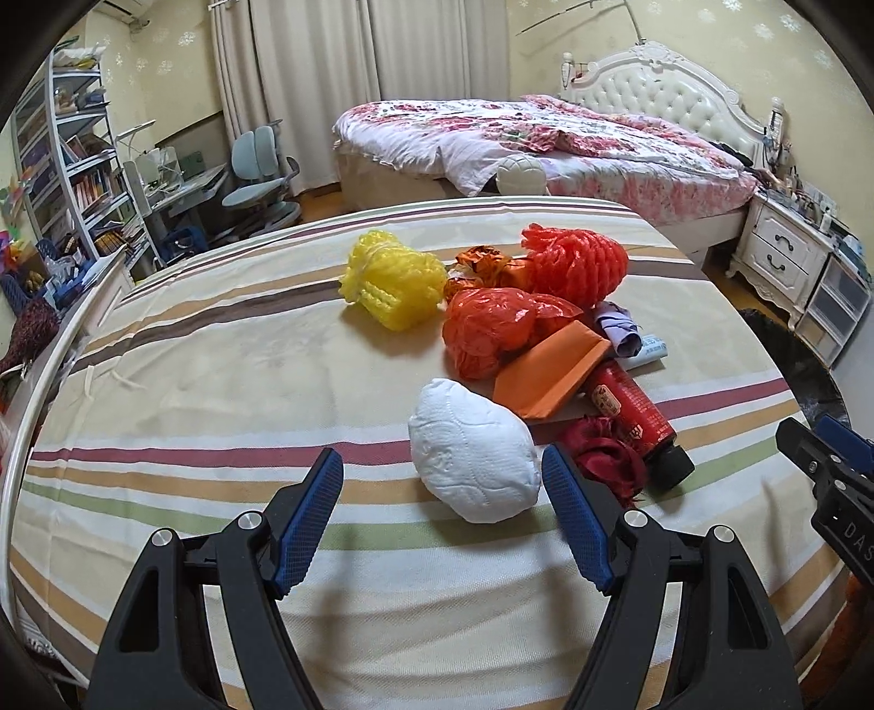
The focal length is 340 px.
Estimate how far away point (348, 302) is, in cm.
21.8
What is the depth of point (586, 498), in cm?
8.2
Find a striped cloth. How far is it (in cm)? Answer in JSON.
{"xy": [207, 392], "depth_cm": 18.5}
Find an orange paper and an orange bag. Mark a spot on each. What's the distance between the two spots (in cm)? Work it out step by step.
Orange paper: at (535, 385), depth: about 15.2 cm
Orange bag: at (486, 324), depth: about 14.8 cm
Offset in the image plane: about 3.7 cm
Depth offset = 15.2 - 14.8 = 0.4 cm
Total distance = sqrt(offset in the image plane^2 + depth offset^2) = sqrt(3.7^2 + 0.4^2) = 3.7 cm
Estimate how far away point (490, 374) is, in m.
0.164
